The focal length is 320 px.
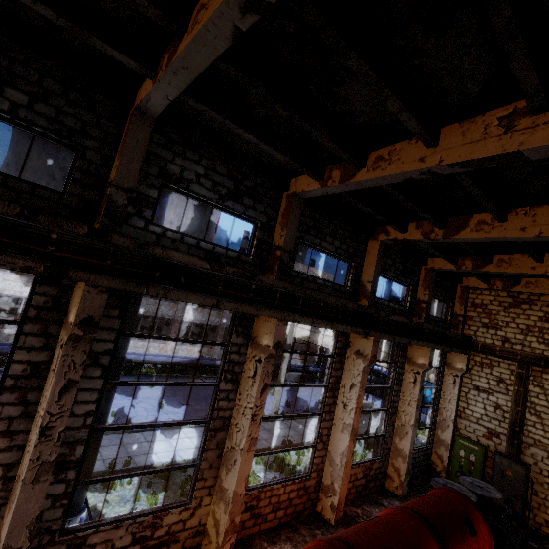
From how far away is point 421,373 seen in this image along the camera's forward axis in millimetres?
14015

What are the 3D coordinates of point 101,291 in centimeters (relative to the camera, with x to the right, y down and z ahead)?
(-313, 31, 589)

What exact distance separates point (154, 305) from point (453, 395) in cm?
2225

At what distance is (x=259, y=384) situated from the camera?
8.50 meters

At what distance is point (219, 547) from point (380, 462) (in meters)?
8.28

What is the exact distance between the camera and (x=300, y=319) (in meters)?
9.01

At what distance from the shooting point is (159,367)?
2735cm

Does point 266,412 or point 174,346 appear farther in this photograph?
point 174,346

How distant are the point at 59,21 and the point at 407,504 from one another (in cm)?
1354

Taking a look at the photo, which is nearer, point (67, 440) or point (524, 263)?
point (67, 440)

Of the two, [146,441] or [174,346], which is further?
[174,346]

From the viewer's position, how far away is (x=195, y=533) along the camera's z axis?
8576 millimetres

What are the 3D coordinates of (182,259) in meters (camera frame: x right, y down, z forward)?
(-1.93, -0.33, 6.79)

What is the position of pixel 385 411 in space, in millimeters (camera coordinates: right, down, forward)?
(5018, 6145, 14272)

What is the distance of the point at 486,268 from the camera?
12918mm

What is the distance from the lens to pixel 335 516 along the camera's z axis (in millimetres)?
10856

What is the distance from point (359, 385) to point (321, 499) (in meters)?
4.21

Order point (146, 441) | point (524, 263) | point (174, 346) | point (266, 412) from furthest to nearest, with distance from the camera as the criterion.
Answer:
point (174, 346) → point (266, 412) → point (146, 441) → point (524, 263)

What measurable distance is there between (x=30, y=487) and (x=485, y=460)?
17.9 metres

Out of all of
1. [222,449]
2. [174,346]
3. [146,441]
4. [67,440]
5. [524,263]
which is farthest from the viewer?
[174,346]

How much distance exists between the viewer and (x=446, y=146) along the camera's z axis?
5.86 m

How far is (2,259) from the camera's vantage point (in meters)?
5.05

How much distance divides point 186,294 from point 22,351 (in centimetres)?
306
